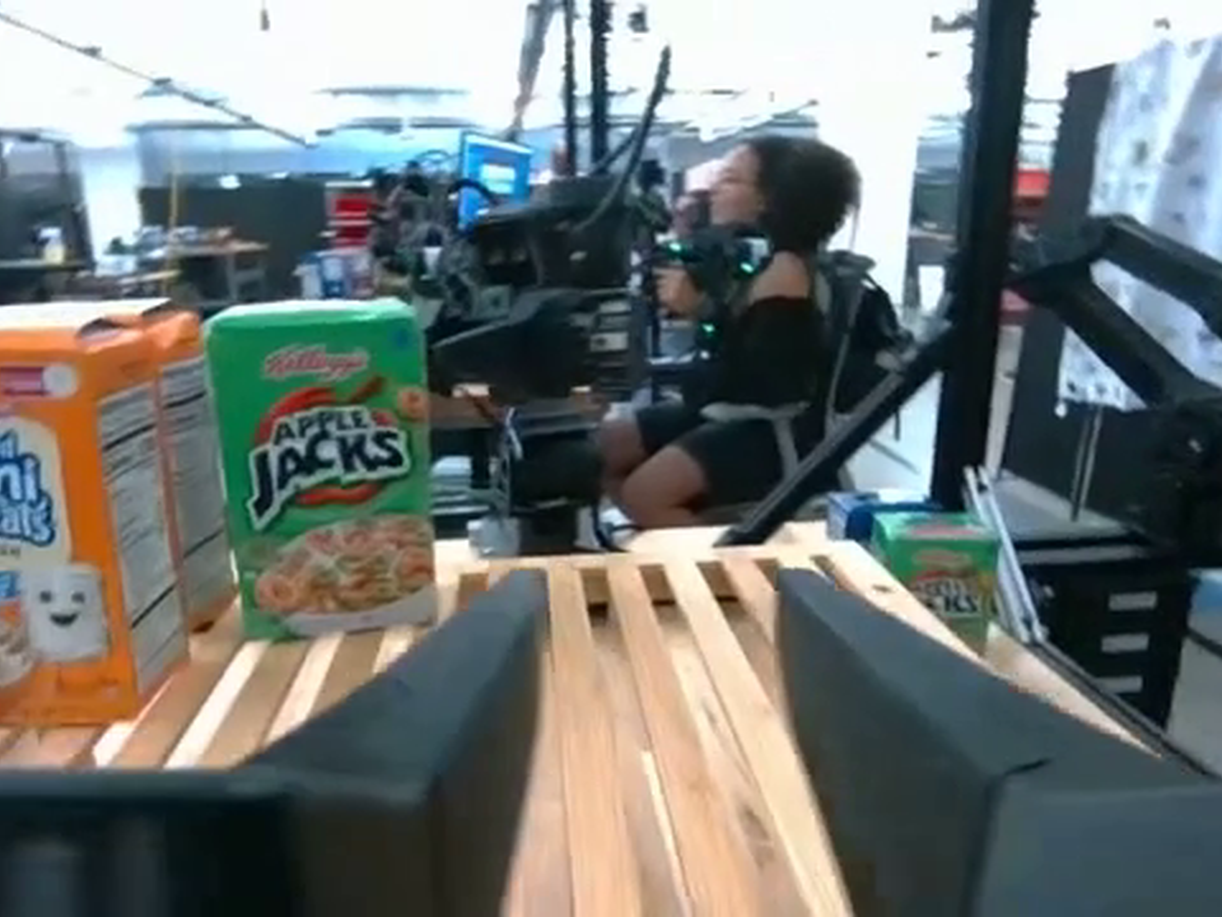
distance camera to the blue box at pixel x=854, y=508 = 23.6 in.
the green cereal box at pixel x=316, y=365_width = 2.8 in.
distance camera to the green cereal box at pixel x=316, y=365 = 11.6 in.
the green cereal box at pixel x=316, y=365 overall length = 4.8 in.
